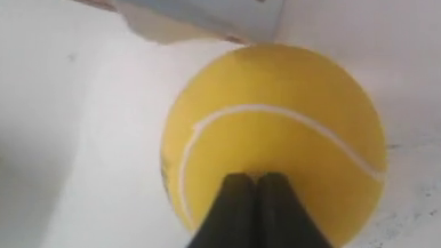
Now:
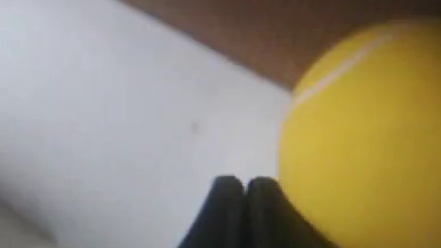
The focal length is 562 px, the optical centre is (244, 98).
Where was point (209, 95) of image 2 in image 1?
[87, 27]
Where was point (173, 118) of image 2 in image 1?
[64, 51]
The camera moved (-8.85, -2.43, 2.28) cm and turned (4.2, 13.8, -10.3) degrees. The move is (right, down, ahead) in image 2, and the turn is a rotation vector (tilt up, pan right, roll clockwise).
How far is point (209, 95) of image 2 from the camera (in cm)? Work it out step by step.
Match in image 1: (87, 27)
Lens distortion: small
Corrected for the turn = (87, 27) rotated by (-4.2, -13.8, 10.3) degrees = (-56, 21)
Shift in x = -56 - 209 = -265 px
Pixels from centre = -56 - 244 = -300 px
Depth = (focal length · move right - pixels from centre · move ahead) / shift = (562 · (-8.85) - (-300) · 2.28) / (-265) = (-4973.7 - (-684)) / (-265) = -4289.7 / (-265) = 16.2 cm
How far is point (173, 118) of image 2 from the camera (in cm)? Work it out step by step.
Match in image 1: (64, 51)
Lens distortion: small
Corrected for the turn = (64, 51) rotated by (-4.2, -13.8, 10.3) degrees = (-89, 41)
Shift in x = -89 - 173 = -262 px
Pixels from centre = -89 - 244 = -333 px
Depth = (focal length · move right - pixels from centre · move ahead) / shift = (562 · (-8.85) - (-333) · 2.28) / (-262) = (-4973.7 - (-759.24)) / (-262) = -4214.46 / (-262) = 16.1 cm
